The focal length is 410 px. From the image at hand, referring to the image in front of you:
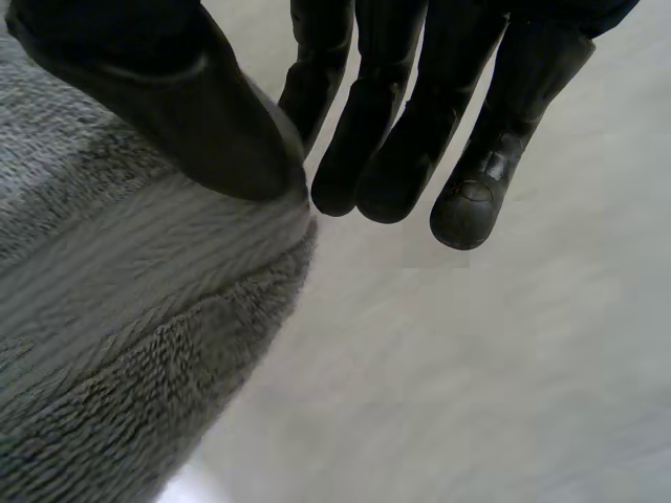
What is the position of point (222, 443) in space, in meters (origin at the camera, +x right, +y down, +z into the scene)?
(-0.155, 0.278, 0.582)

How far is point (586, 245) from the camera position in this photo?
1.766 feet

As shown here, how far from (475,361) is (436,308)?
8.7cm

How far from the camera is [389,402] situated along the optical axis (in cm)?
56.3

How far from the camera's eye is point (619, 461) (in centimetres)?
53.4

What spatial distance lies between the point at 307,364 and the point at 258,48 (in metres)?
0.450

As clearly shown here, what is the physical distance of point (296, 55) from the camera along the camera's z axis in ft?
1.875

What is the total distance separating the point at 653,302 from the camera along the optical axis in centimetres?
52.9

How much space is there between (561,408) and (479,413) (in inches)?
4.18

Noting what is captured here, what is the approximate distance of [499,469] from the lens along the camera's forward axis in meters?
0.549

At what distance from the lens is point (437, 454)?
0.556m

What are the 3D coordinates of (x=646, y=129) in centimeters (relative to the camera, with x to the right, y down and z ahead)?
(40.6, -15.3, 52.8)

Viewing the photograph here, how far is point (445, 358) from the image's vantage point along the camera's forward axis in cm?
55.7

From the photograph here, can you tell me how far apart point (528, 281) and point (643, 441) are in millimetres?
252

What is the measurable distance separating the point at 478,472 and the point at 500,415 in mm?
82

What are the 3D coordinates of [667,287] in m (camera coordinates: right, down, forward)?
(0.433, 0.051, 0.527)

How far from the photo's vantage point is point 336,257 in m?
0.571

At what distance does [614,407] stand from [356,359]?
34.2cm
